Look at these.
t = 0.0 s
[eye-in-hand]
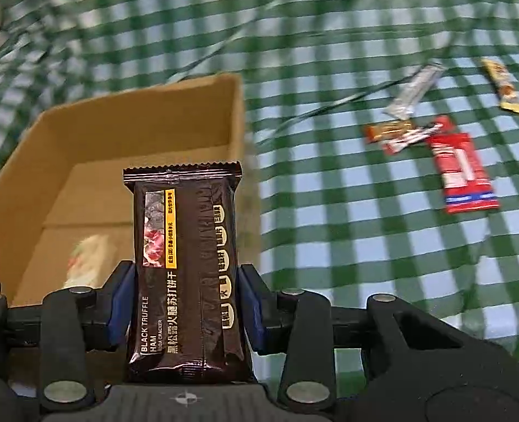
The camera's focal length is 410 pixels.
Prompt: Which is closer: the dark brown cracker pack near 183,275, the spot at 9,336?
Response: spot at 9,336

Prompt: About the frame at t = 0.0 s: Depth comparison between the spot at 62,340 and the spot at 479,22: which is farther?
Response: spot at 479,22

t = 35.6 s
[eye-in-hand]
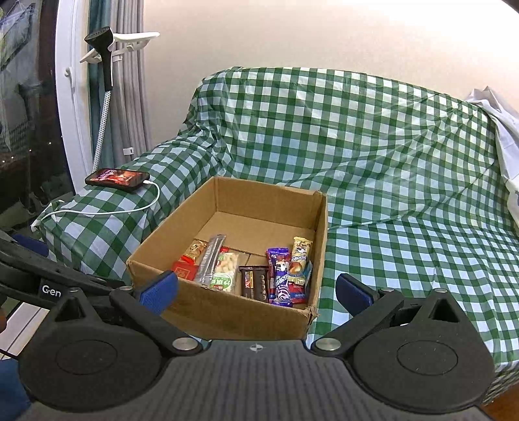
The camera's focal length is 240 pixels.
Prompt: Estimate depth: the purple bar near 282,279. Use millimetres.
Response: 397

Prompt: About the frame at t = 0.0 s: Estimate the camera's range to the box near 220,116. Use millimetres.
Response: 509

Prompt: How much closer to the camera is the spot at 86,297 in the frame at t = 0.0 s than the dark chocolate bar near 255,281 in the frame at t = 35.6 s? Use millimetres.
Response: 324

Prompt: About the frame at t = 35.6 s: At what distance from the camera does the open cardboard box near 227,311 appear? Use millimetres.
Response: 299

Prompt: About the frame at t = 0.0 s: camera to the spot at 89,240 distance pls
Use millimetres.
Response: 415

